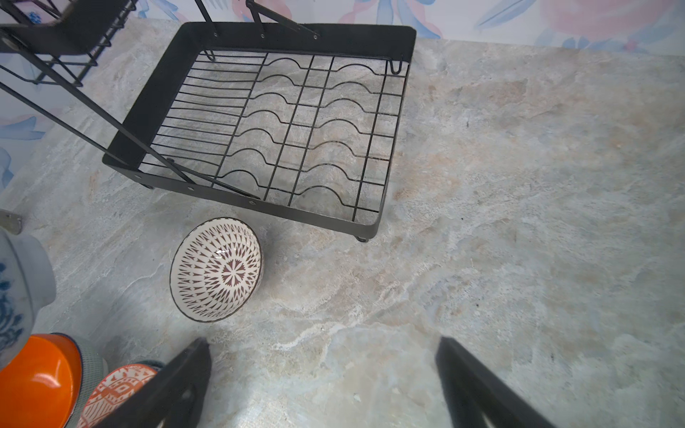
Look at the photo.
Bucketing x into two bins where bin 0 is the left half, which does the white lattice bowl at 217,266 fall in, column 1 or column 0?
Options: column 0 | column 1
column 0
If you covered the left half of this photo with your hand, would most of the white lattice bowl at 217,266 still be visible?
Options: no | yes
no
